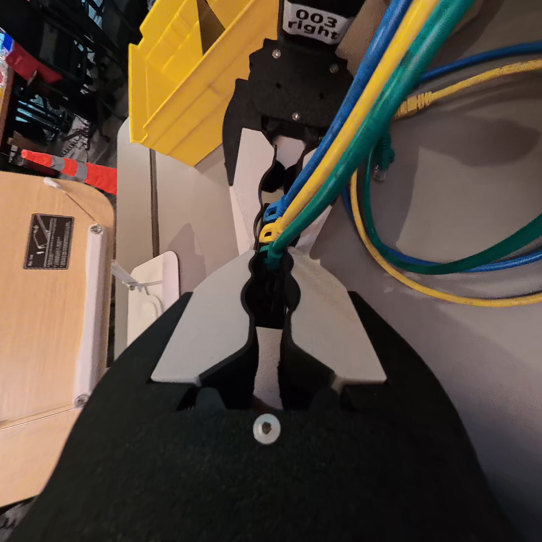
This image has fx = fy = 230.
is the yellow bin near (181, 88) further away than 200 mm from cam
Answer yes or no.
yes
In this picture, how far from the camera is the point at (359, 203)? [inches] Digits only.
9.2
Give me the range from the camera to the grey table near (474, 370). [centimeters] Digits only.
17.0
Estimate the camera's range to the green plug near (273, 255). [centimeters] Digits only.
12.4
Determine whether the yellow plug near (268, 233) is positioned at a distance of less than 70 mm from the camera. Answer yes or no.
no
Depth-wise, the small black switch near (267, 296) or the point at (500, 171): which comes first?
small black switch near (267, 296)
